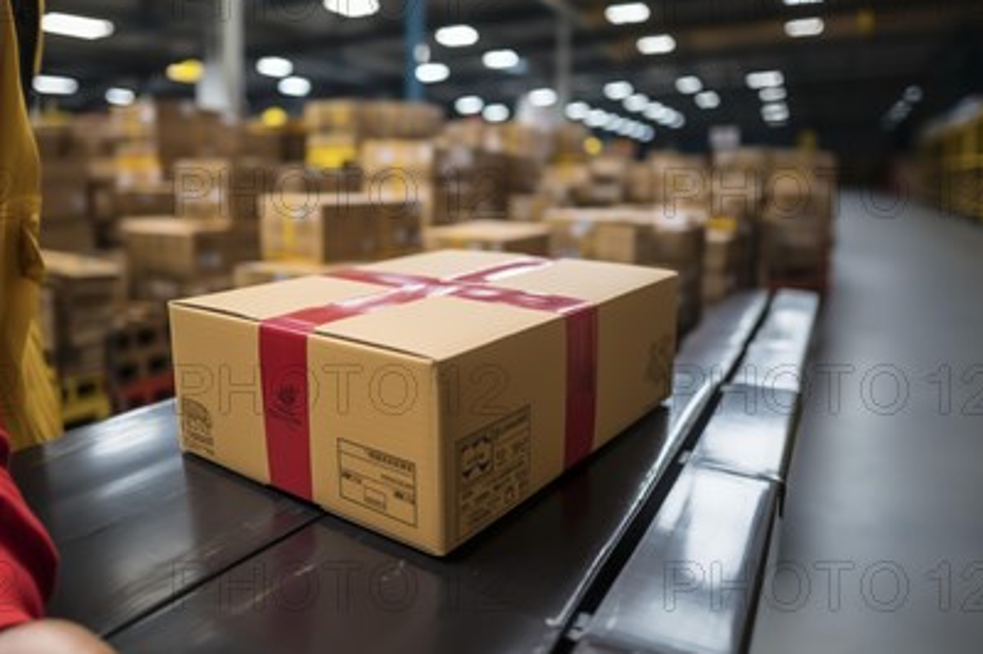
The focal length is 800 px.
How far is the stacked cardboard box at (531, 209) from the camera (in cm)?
682.4
